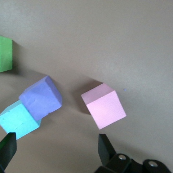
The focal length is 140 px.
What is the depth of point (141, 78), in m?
0.32
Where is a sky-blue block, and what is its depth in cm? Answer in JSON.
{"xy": [16, 120], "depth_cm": 26.7}
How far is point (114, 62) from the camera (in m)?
0.30
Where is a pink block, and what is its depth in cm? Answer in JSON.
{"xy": [103, 105], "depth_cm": 26.0}
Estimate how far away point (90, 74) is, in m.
0.31
